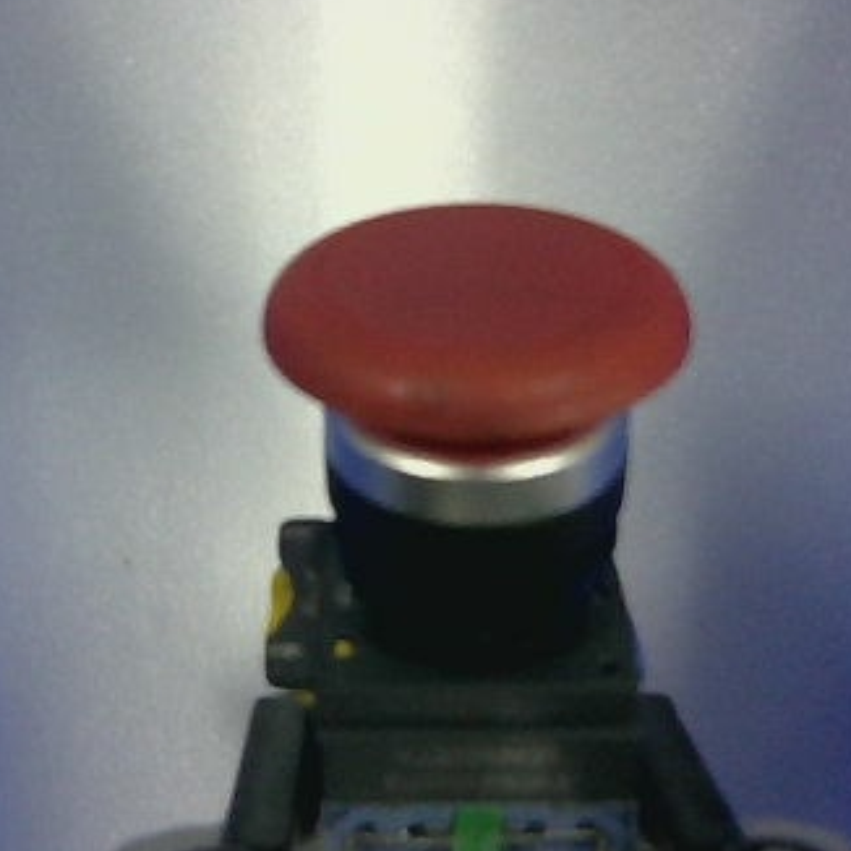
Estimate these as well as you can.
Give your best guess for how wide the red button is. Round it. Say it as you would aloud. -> Four centimetres.
